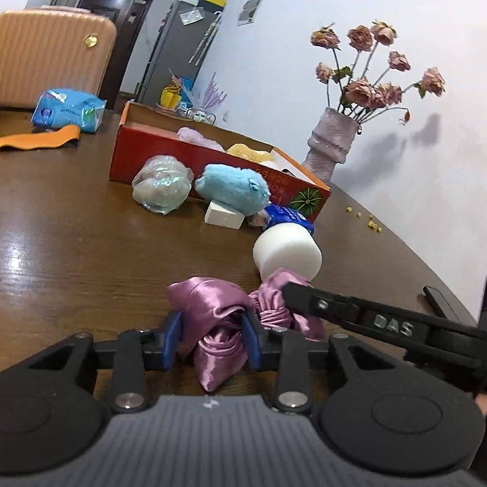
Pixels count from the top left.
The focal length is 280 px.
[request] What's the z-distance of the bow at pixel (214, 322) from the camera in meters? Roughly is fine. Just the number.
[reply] 0.13
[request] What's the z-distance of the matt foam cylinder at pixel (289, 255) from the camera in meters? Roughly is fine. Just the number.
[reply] 0.23
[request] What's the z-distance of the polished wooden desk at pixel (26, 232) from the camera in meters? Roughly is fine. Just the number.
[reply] 0.19
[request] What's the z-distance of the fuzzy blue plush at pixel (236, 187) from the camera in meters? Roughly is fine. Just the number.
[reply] 0.30
